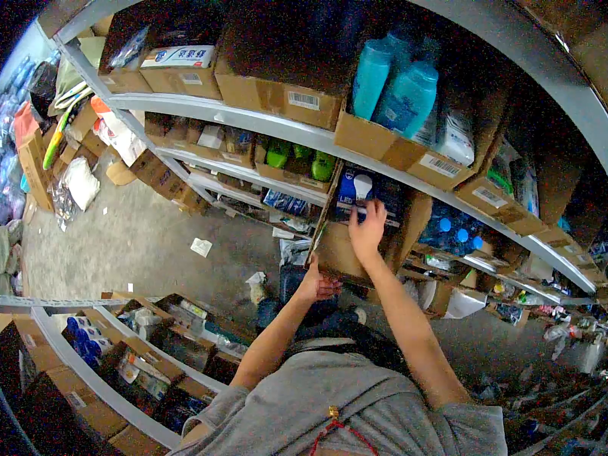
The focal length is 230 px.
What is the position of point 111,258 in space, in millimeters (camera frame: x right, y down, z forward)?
(-1515, 214, 1355)

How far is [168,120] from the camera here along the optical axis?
59.0 centimetres

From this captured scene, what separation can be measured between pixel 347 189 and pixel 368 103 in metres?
0.311

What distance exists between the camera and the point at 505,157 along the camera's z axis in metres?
0.296

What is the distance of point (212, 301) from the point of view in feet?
4.199

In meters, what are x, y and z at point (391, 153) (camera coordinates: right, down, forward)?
(0.123, -0.107, 0.305)

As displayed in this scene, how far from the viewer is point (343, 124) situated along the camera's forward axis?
11.46 inches

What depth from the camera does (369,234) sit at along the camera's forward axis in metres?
0.442

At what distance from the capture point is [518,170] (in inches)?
11.46

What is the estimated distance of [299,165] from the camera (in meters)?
0.619

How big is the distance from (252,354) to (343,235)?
32.7cm

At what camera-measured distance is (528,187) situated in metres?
0.278

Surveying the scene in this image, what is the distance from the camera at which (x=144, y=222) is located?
1421mm

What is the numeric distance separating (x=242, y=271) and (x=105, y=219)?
50.07 inches

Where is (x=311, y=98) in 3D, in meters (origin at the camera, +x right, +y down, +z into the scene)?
(0.007, -0.180, 0.289)

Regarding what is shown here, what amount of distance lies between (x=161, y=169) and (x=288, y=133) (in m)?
0.833
